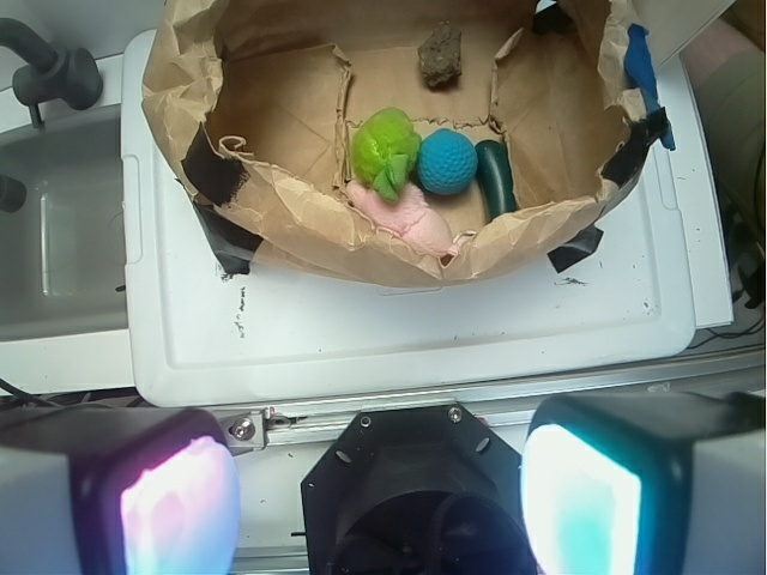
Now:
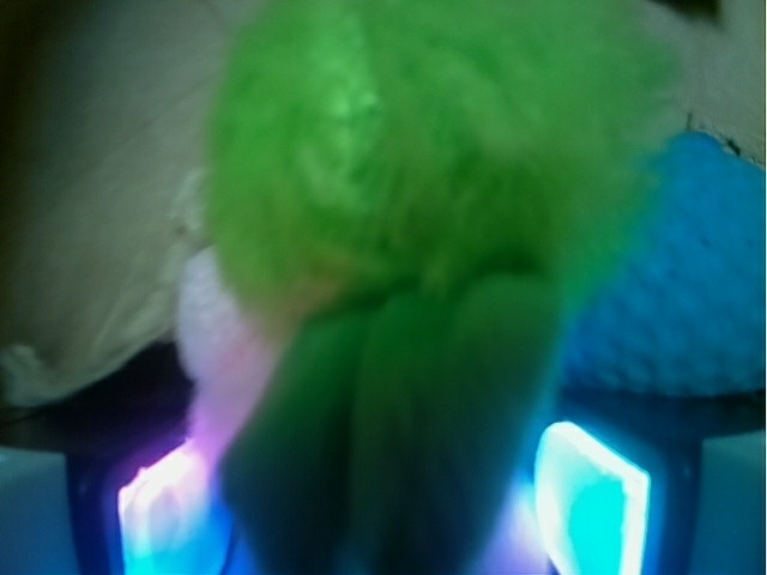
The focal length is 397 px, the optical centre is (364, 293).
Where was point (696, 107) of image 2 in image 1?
[456, 117]
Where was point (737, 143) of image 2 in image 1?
[471, 122]
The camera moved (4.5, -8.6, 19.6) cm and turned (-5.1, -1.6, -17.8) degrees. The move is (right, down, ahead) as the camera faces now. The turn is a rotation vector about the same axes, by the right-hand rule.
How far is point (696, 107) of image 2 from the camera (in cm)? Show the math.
In image 1: (456, 117)
Lens distortion: too large to triangulate
Depth by eye ≈ 7.4 cm
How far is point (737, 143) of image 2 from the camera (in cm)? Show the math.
In image 1: (471, 122)
Lens distortion: too large to triangulate
Depth by eye ≈ 7.3 cm
